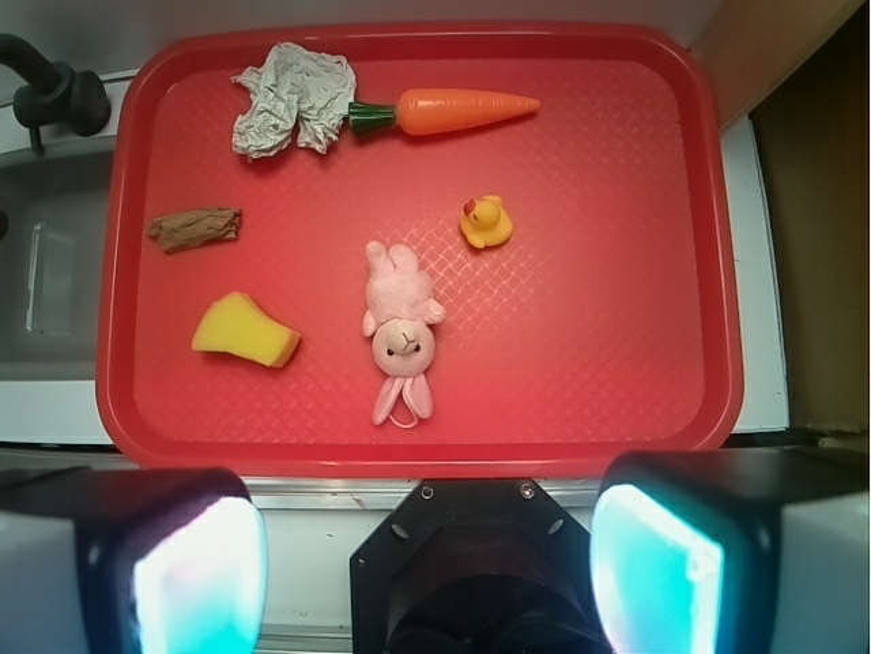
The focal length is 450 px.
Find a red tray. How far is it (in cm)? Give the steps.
Pixel: (626, 383)
Edges: (106, 251), (730, 251)
Size in the image = 730 - 106 = 624 px
True size ≈ 40.8 cm
Distance = focal length × true size / size in the image = 450 × 40.8 / 624 = 29.4 cm
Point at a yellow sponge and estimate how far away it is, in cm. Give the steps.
Pixel: (245, 331)
Edges: (202, 318), (300, 340)
Size in the image = √((300 - 202)² + (340 - 318)²) = 100 px
True size ≈ 5.9 cm
Distance = focal length × true size / size in the image = 450 × 5.9 / 100 = 26.6 cm
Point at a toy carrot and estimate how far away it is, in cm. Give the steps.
Pixel: (448, 111)
Edges: (349, 111), (534, 111)
Size in the image = 534 - 349 = 185 px
True size ≈ 12.4 cm
Distance = focal length × true size / size in the image = 450 × 12.4 / 185 = 30.2 cm
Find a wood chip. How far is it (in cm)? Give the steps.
Pixel: (196, 230)
Edges: (191, 210), (199, 246)
Size in the image = √((199 - 191)² + (246 - 210)²) = 37 px
True size ≈ 2.4 cm
Distance = focal length × true size / size in the image = 450 × 2.4 / 37 = 29.2 cm
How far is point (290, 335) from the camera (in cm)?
26.6
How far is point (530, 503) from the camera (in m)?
0.26
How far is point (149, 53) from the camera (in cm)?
31.5
